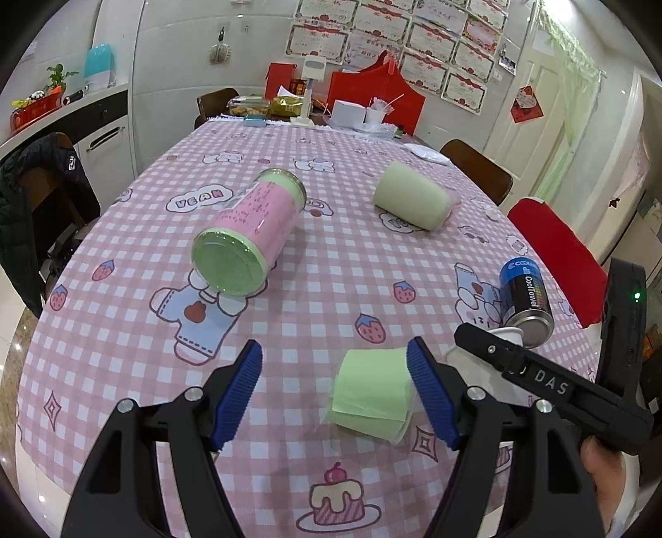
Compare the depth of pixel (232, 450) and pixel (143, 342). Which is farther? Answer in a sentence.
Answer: Pixel (143, 342) is further.
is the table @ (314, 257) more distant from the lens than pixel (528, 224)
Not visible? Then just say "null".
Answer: no
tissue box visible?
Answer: yes
